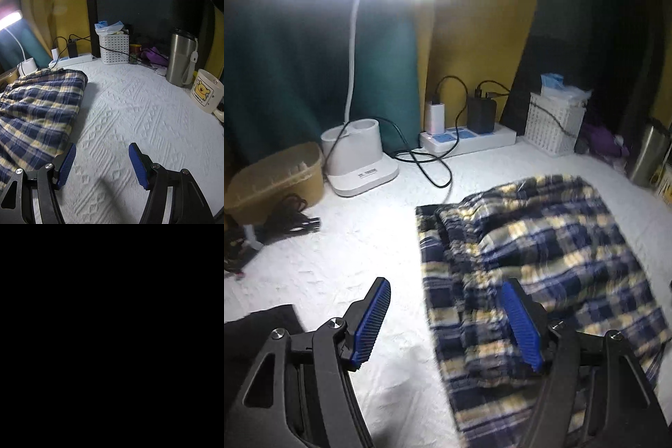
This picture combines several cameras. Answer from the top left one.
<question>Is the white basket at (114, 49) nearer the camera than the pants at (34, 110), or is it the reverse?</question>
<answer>the pants</answer>
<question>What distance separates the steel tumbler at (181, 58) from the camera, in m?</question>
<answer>0.209 meters</answer>
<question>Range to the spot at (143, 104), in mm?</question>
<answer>213 millimeters</answer>
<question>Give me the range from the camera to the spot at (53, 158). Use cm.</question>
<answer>12.0 centimeters</answer>
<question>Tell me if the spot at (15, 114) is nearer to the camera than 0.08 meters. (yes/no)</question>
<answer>no</answer>
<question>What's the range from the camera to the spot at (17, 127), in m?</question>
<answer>0.139 meters</answer>
